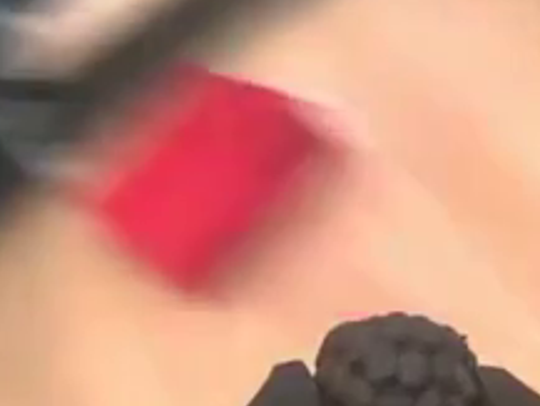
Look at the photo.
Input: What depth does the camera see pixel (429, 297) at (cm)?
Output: 35.7
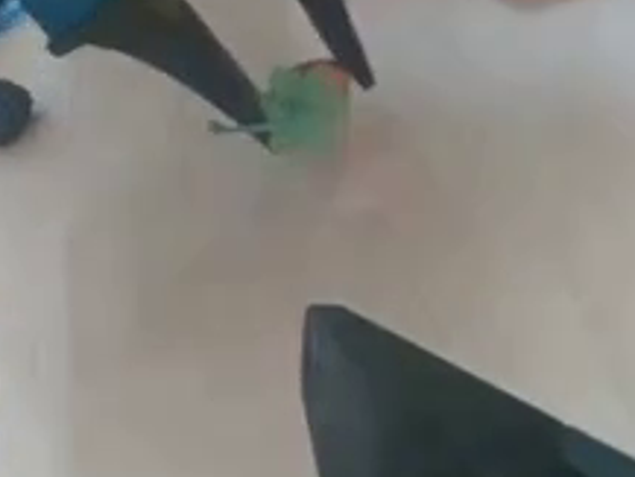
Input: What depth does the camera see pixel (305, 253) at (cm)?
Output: 28.3
